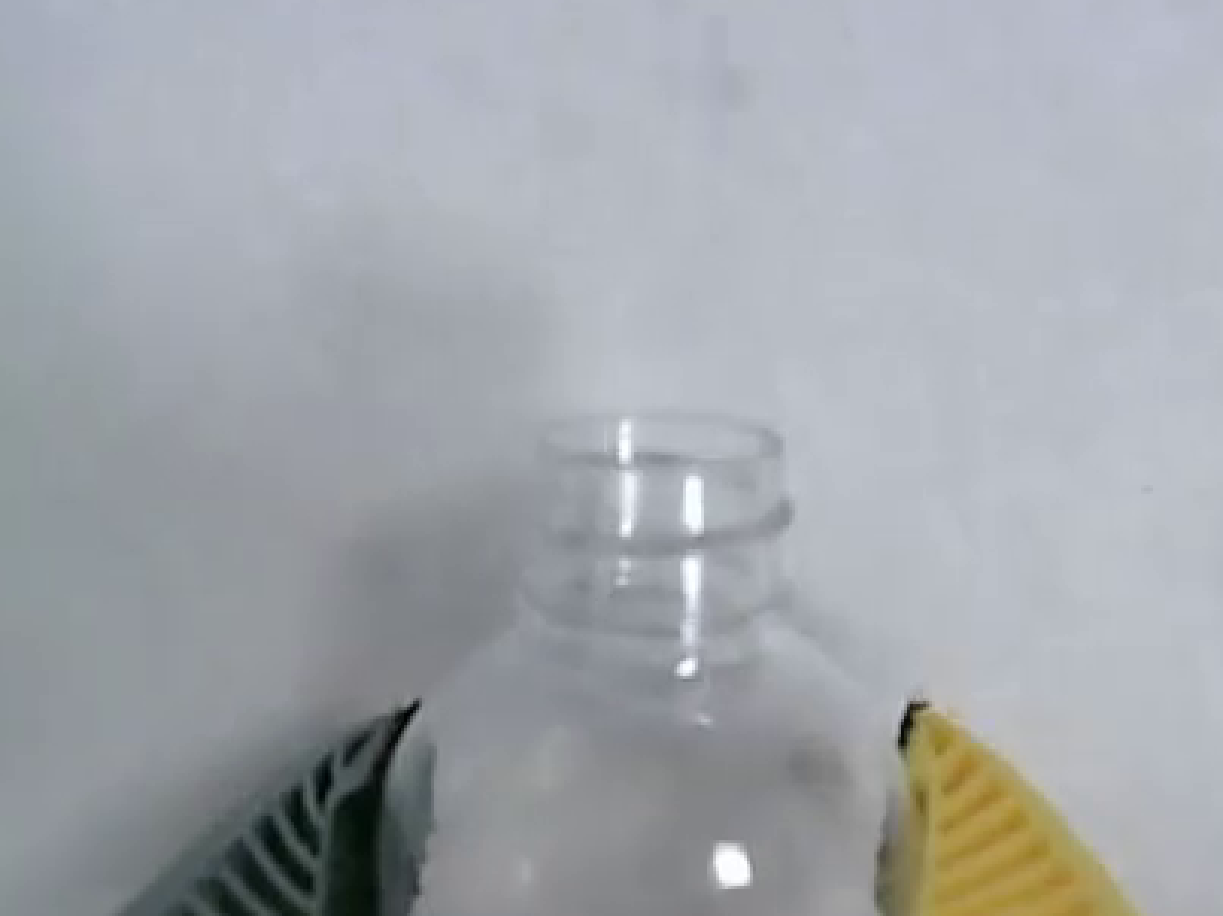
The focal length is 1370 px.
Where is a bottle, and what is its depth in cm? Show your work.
Position in the image: (647, 793)
Edge pixels: (383, 846), (884, 846)
Size in pixels = 884 − 383 = 501 px
Actual size ≈ 3.9 cm
Distance = focal length × actual size ÷ size in pixels = 1370 × 3.9 ÷ 501 = 10.7 cm
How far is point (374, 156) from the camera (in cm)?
12.5
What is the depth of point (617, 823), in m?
0.103
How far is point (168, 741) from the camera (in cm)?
13.5
